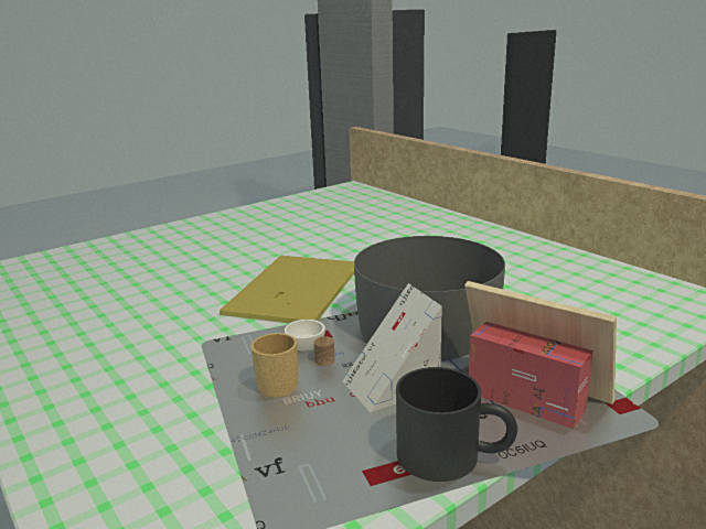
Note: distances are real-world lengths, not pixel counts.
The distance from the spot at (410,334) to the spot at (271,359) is 0.149 metres.
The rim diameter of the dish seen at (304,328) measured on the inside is 0.045 metres.
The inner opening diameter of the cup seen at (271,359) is 0.044 metres.
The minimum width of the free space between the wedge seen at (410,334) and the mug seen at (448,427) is 0.051 metres.
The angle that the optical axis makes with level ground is 22°.
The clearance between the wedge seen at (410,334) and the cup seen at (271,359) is 0.050 metres.
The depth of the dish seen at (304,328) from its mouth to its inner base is 0.018 metres.
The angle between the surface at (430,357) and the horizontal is 90°.
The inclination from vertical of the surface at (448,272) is 4°.
